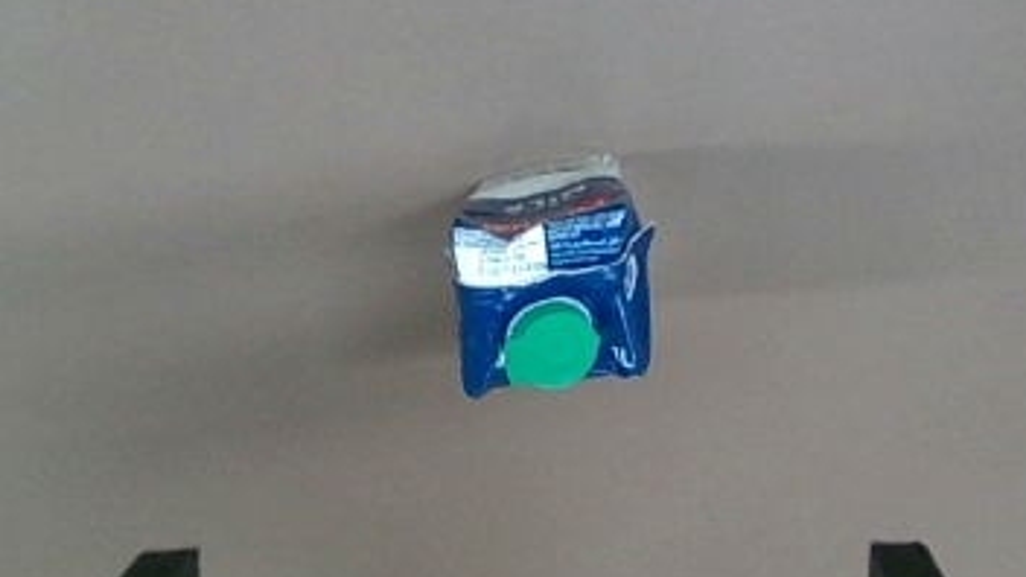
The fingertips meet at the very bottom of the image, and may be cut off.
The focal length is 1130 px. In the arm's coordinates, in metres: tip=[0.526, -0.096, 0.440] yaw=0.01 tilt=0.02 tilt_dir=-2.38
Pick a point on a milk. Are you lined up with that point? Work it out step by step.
Milk: at (549, 301)
Spot straight below the gripper: (583, 232)
Offset right in the picture: about -0.012 m
Offset up in the picture: about -0.025 m
Picture right, in the arm's axes = (cos(yaw), sin(yaw)) = (cos(0.01), sin(0.01)) = (1.000, 0.010)
Picture up, in the arm's axes = (-sin(yaw), cos(yaw)) = (-0.010, 1.000)
Move = offset right * picture right + offset up * picture up = -0.012 * (1.000, 0.010) + (-0.025) * (-0.010, 1.000) = (-0.012, -0.025) m
Goal = tip + move = (0.526, -0.096) + (-0.012, -0.025) = (0.514, -0.121) m
Length of the move = sqrt((-0.012)^2 + (-0.025)^2) = 0.028 m
Lined up (within 0.02 m)? 0.028 >= 0.02, so no
